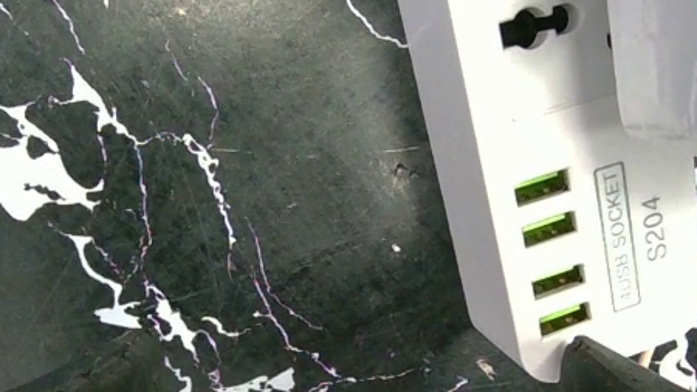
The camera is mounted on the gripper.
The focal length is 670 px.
Q1. Forward gap along the gripper's axis between gripper tips and the power strip at (572, 196)?
A1. 0.020 metres

Q2. Is the power strip at (572, 196) left or right of the gripper, and by how much?
A2. right 0.045 metres

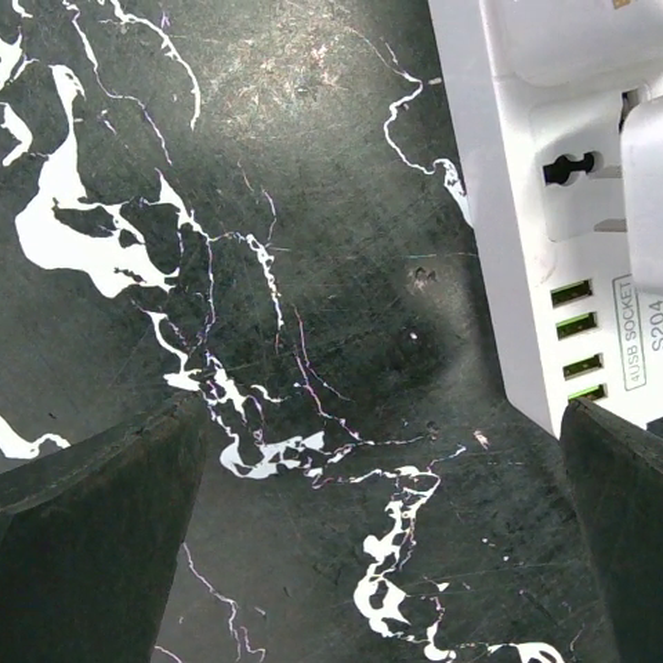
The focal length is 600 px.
Q3. Forward gap along the gripper's axis between gripper tips and the white power strip at (551, 65)?
A3. 0.039 metres

Q4. Is the white power strip at (551, 65) left or right of the gripper, and by how much?
A4. right 0.035 metres

